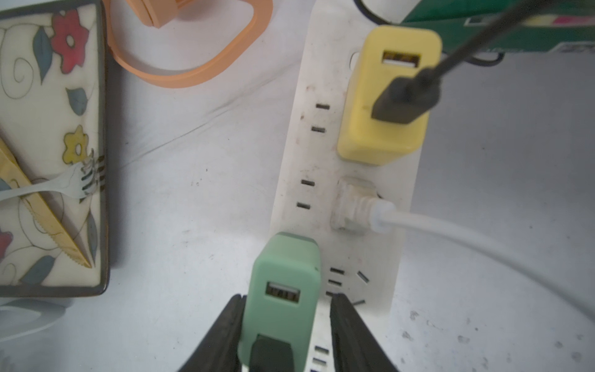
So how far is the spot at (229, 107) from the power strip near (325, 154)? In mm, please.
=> about 93 millimetres
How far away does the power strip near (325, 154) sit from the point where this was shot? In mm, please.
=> about 110 millimetres
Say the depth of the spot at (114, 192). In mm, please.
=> about 171 millimetres
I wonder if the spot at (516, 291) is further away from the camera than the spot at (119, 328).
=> no
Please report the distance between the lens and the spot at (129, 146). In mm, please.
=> about 171 millimetres
